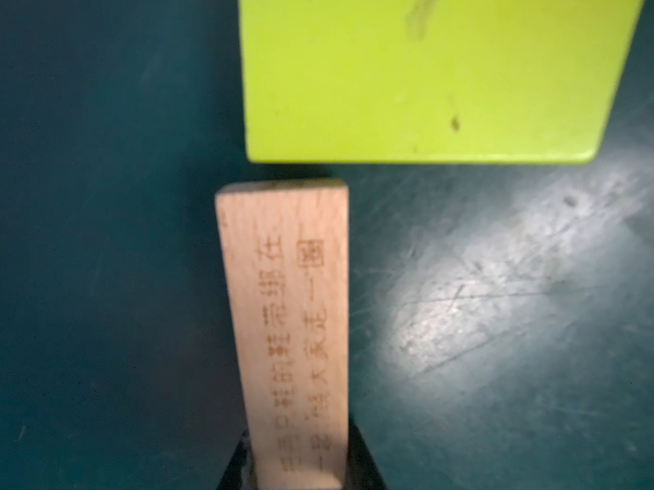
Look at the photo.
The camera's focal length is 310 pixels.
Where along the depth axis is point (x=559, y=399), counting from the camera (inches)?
3.5 in
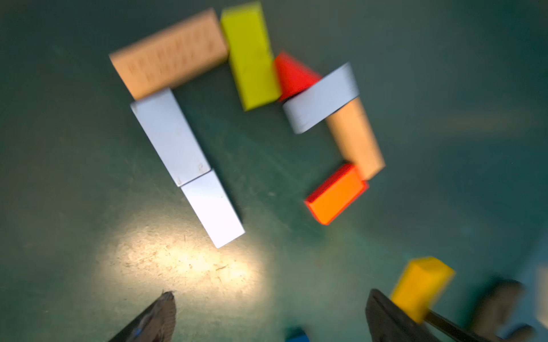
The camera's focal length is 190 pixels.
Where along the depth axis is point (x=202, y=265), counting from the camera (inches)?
7.3 in
